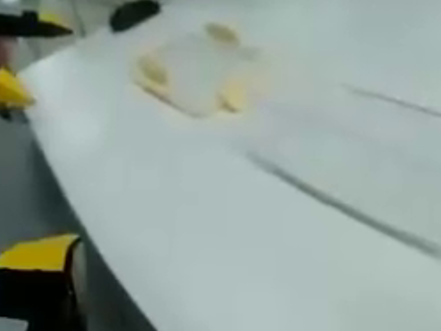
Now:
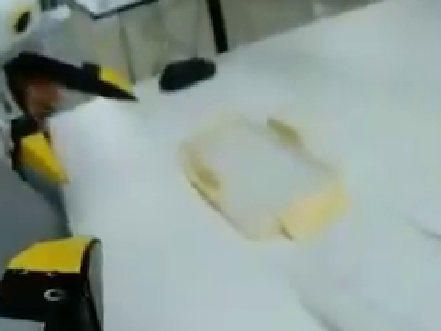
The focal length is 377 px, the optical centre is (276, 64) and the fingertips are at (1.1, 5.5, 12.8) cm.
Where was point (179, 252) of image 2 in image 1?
[135, 138]
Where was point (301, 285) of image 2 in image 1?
[246, 145]
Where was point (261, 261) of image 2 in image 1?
[208, 133]
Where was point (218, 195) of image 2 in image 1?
[165, 89]
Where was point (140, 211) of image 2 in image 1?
[97, 118]
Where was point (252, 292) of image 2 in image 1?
[202, 156]
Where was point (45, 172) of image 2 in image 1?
[12, 97]
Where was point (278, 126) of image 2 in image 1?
[216, 30]
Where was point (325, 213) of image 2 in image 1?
[264, 88]
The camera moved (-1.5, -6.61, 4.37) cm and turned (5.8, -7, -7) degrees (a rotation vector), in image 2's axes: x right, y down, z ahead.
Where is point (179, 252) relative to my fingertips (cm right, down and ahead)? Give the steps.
Same point in image 1: (135, 138)
Lens distortion: too large to triangulate
Depth ≈ 26.7 cm
Right of the camera ≈ -7.7 cm
Down from the camera ≈ 15.0 cm
Offset = (right, down, depth) - fingertips = (-7.7, 15.0, 26.7) - (1.1, 5.5, 12.8) = (-8.8, 9.5, 13.9) cm
Between the fingers? no
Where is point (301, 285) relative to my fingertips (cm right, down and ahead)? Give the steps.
Same point in image 1: (246, 145)
Lens distortion: too large to triangulate
Depth ≈ 22.6 cm
Right of the camera ≈ 1.7 cm
Down from the camera ≈ 15.2 cm
Offset = (right, down, depth) - fingertips = (1.7, 15.2, 22.6) - (1.1, 5.5, 12.8) = (0.6, 9.7, 9.8) cm
Between the fingers? no
